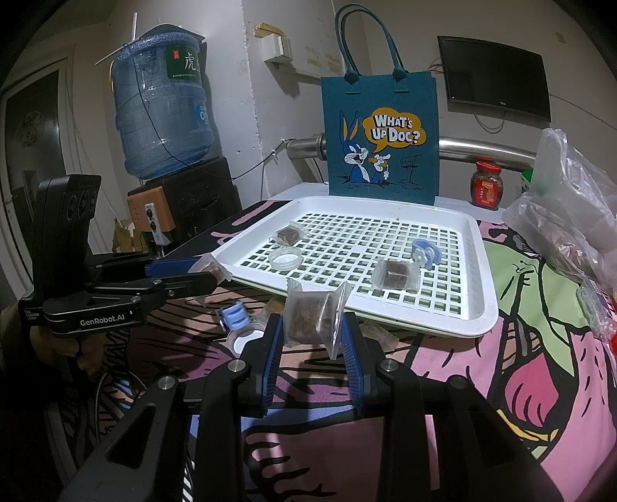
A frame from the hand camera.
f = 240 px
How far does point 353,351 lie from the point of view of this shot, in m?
about 0.089 m
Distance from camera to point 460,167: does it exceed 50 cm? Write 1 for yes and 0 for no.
1
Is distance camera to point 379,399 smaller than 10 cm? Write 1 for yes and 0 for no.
1
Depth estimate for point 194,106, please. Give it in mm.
about 437 mm
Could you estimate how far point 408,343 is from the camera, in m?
about 0.182 m
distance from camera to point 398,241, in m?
about 0.309 m
